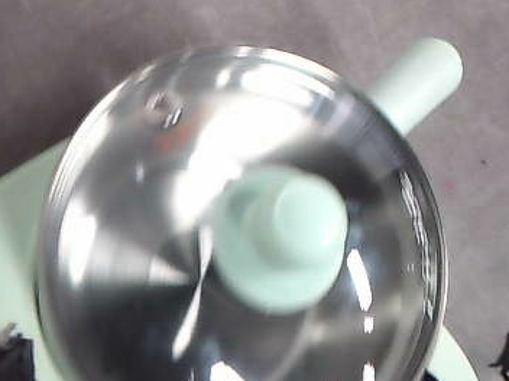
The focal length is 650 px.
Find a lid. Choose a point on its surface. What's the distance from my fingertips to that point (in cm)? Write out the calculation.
Where the fingertips would meet: pixel (276, 352), depth ≈ 12.3 cm
Lid: pixel (245, 276), depth ≈ 21.8 cm
Forward = object depth − fingertip depth = 21.8 − 12.3 = 9.5 cm
Right of the fingertips ≈ -1.0 cm
Down from the fingertips ≈ -0.3 cm
Total distance = √(forward² + right² + down²) = √(9.5² + (-1.0)² + (-0.3)²) = 9.6 cm
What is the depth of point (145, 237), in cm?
23.5
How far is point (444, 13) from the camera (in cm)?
50.4
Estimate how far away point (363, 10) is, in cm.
47.7
